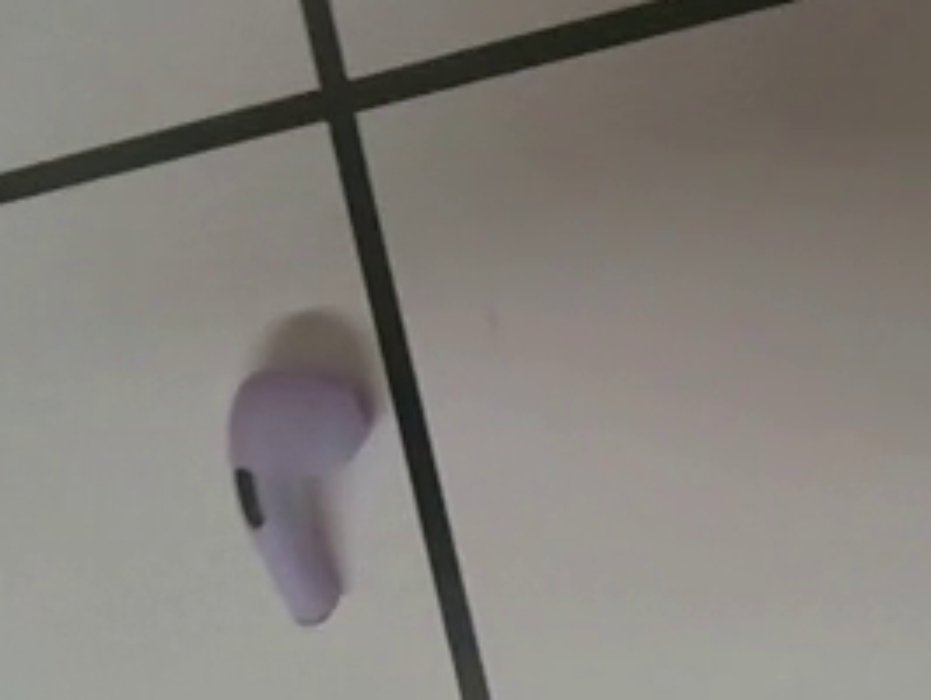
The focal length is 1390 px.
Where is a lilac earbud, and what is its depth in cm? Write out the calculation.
Location: (299, 425)
Edges: (272, 575), (309, 372)
Apparent size = sqrt((309 - 272)**2 + (575 - 372)**2) = 206 px
Physical size ~ 2.6 cm
Depth = focal length * physical size / apparent size = 1390 * 2.6 / 206 = 17.5 cm
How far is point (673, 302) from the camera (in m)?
0.161
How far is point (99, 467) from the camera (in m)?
0.182
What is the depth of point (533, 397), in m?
0.167
